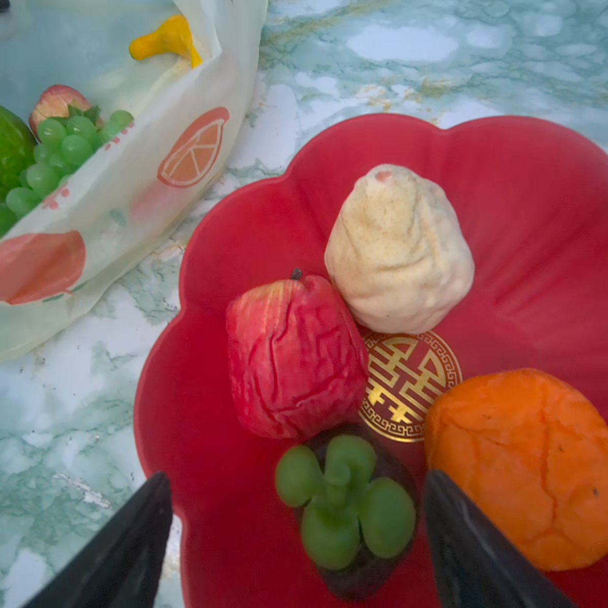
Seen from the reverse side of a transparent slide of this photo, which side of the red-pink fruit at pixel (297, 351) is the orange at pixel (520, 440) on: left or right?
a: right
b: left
b
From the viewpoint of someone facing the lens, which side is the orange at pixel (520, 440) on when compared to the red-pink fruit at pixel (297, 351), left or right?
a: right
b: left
b
